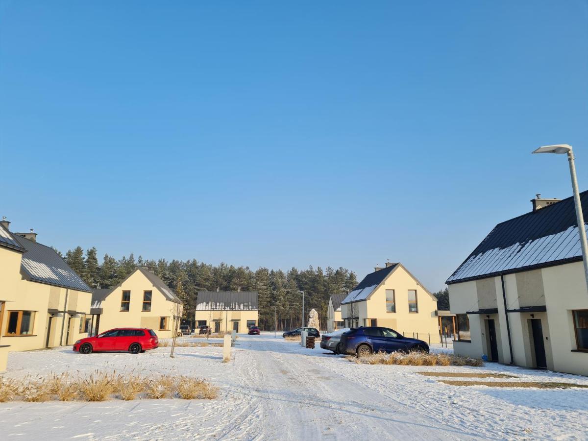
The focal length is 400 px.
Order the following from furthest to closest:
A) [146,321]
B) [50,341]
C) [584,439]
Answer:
1. [146,321]
2. [50,341]
3. [584,439]

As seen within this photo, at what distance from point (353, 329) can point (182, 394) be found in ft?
47.4

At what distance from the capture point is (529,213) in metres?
23.1

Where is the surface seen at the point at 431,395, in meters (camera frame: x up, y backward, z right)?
(-4.69, -10.77, 3.69)

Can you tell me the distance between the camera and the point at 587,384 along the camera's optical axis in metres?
13.0

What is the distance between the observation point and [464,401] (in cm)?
993

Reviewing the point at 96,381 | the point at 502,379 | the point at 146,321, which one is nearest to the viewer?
the point at 96,381

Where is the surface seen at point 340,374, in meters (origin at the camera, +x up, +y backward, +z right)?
(-5.73, -14.98, 1.75)

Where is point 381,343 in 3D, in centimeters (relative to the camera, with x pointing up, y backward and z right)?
(-657, -2148, 468)

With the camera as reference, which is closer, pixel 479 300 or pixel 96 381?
pixel 96 381

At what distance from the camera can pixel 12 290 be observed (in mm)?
15648

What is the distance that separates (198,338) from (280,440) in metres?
40.9

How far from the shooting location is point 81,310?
3366 cm

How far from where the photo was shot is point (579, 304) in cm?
1557

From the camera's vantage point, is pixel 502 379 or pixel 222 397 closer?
pixel 222 397

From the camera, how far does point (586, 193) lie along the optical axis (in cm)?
1878

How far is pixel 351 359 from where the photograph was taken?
2000 cm

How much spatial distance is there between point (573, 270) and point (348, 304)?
109 ft

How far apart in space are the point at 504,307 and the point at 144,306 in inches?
1503

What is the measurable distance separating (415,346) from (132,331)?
57.0 feet

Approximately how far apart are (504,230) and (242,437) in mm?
22551

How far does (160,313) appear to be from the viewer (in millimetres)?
45750
